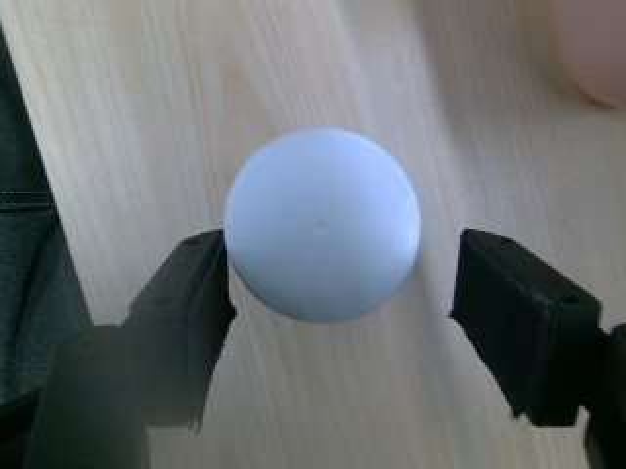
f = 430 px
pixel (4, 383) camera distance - 219 mm
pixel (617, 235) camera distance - 138 mm
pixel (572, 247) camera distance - 139 mm
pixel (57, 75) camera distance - 141 mm
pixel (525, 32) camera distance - 133 mm
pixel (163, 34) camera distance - 138 mm
